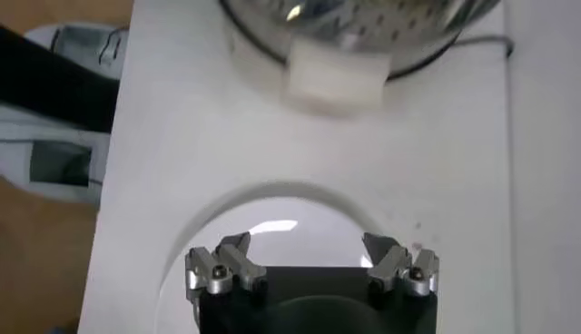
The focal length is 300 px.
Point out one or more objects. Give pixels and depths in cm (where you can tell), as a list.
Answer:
- steamer (359, 23)
- plate (273, 222): 40.0 cm

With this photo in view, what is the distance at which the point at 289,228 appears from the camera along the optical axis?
0.40 m

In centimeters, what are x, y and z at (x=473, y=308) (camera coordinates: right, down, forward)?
(25.3, 19.7, 41.5)

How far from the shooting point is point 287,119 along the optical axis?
42.7 cm

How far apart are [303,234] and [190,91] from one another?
10.05 inches

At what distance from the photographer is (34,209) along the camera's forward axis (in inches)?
41.14

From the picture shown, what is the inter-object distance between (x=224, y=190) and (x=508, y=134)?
1.432 feet

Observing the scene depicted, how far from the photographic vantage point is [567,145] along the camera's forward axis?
45.6 cm

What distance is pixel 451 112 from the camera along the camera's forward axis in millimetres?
451

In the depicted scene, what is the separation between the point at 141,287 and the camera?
37.8cm

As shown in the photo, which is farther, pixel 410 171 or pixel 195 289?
pixel 410 171

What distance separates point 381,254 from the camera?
7.09 inches

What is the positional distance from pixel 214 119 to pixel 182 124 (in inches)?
1.73

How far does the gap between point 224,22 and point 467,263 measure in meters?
0.50

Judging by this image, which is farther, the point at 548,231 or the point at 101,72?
the point at 101,72

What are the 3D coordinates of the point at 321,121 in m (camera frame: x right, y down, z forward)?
(0.040, -0.068, 0.431)

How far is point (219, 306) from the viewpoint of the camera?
13.5 cm

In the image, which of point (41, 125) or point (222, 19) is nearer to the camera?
point (222, 19)
